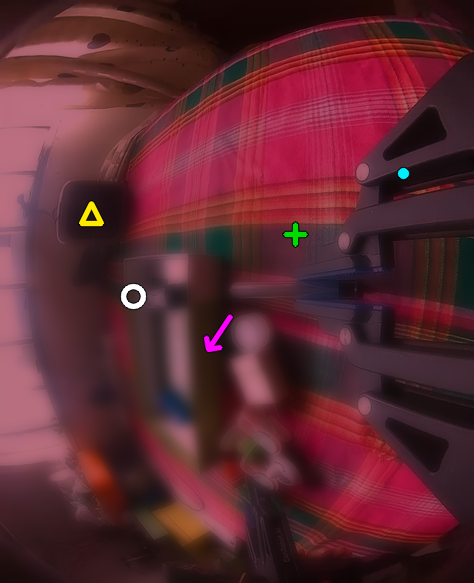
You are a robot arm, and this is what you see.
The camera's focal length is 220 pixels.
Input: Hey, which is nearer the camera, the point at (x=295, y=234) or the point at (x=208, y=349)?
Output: The point at (x=295, y=234) is nearer.
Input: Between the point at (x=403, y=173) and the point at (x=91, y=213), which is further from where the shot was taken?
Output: The point at (x=91, y=213) sits farther back.
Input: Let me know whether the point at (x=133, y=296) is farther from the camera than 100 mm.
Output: yes
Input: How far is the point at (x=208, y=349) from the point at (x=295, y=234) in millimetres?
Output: It comes to 119 mm.
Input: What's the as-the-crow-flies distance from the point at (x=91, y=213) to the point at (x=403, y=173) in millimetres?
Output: About 402 mm.
